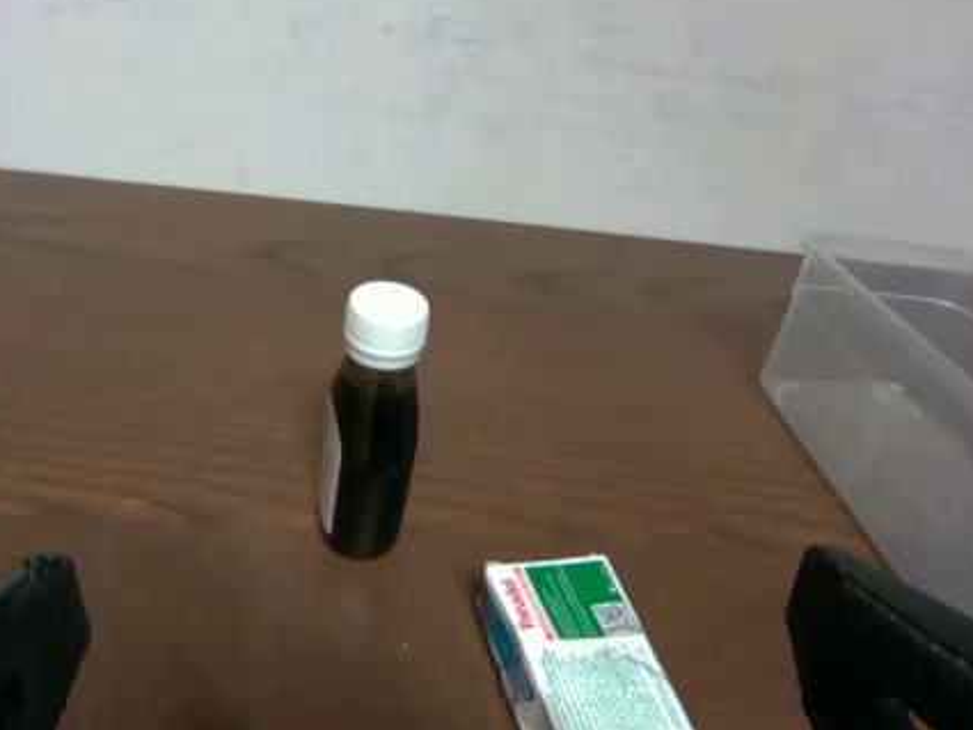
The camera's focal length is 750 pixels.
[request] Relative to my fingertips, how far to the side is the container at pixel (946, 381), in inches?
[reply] right: 9 inches
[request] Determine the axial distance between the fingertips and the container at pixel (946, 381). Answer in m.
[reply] approx. 0.20 metres
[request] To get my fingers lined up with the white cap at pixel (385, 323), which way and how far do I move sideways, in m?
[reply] left: 0.01 metres
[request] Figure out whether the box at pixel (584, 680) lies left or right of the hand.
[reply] right
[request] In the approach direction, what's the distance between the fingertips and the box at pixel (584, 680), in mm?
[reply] approx. 95 millimetres
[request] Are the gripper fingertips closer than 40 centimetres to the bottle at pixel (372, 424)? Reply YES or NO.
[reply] YES
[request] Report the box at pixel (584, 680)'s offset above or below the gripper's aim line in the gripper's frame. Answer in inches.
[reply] down: 5 inches
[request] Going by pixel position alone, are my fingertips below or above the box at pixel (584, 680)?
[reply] above
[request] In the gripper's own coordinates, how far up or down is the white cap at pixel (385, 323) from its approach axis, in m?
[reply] down: 0.04 metres
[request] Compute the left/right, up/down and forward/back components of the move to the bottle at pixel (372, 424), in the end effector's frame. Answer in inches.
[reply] left: 1 inch; down: 3 inches; forward: 6 inches
